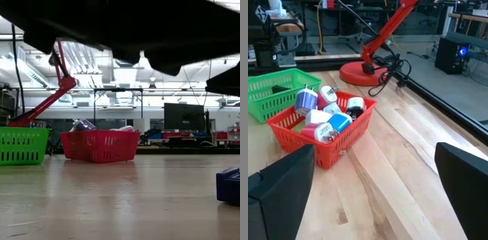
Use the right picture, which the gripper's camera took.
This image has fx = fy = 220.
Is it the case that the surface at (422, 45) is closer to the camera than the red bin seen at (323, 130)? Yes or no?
No
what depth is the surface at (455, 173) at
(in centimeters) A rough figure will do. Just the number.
9
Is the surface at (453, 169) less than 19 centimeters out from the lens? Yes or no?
Yes
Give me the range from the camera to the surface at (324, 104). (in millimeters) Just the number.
362
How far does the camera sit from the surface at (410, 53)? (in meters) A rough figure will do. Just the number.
4.34
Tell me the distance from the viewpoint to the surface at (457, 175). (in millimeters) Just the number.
88
